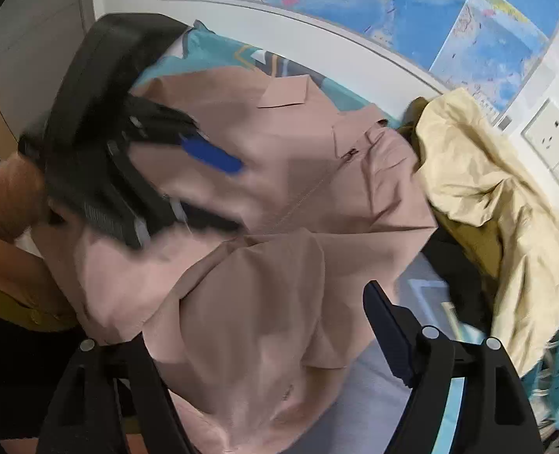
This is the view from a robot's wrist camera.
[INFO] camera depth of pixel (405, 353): 6.8 cm
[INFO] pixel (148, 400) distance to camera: 4.7 cm
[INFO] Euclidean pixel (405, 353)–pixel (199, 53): 71.7 cm
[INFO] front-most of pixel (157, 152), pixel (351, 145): pixel (157, 152)
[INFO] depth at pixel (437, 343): 6.3 cm
